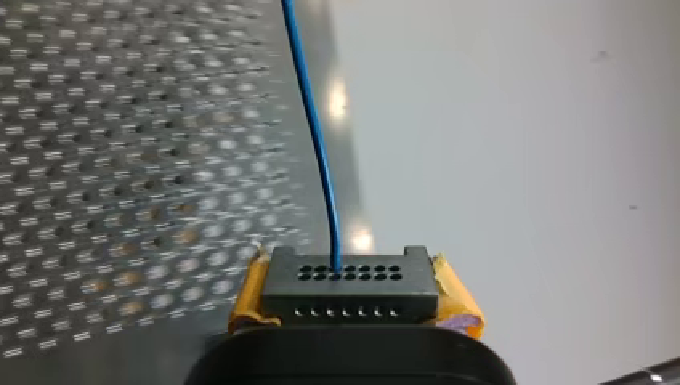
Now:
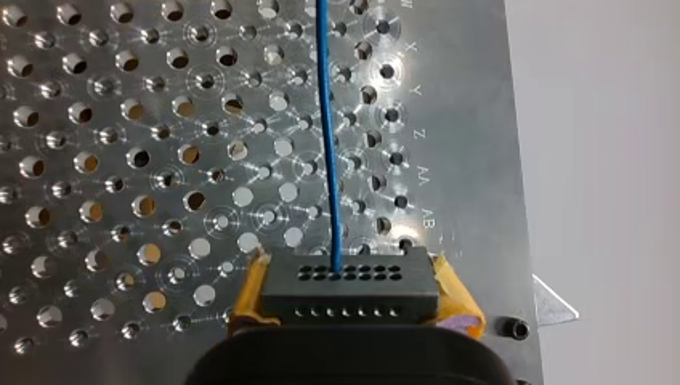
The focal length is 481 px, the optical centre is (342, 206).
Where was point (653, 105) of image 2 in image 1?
[461, 147]
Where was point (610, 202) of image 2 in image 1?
[436, 215]
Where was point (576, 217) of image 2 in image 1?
[413, 226]
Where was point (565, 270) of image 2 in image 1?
hidden
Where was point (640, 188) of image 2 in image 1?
[456, 203]
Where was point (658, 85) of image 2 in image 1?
[463, 134]
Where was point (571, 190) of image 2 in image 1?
[408, 209]
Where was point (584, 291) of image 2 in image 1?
hidden
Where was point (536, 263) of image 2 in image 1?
hidden
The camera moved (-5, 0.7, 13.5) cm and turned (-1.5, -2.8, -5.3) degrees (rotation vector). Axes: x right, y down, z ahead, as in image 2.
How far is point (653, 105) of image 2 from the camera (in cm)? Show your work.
Match in image 1: (461, 147)
Lens distortion: small
Corrected for the turn = (461, 147) rotated by (1.5, 2.8, 5.3) degrees = (492, 146)
Shift in x = 492 - 653 = -161 px
Pixels from centre = 492 - 342 = 150 px
Depth = (focal length × move right - pixels from centre × move ahead) / shift = (481 × (-5) - 150 × 13.5) / (-161) = (-2405 - 2025) / (-161) = -4430 / (-161) = 27.5 cm
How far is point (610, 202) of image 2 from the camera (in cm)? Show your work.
Match in image 1: (436, 215)
Lens distortion: small
Corrected for the turn = (436, 215) rotated by (1.5, 2.8, 5.3) degrees = (460, 212)
Shift in x = 460 - 610 = -150 px
Pixels from centre = 460 - 342 = 118 px
Depth = (focal length × move right - pixels from centre × move ahead) / shift = (481 × (-5) - 118 × 13.5) / (-150) = (-2405 - 1593) / (-150) = -3998 / (-150) = 26.7 cm
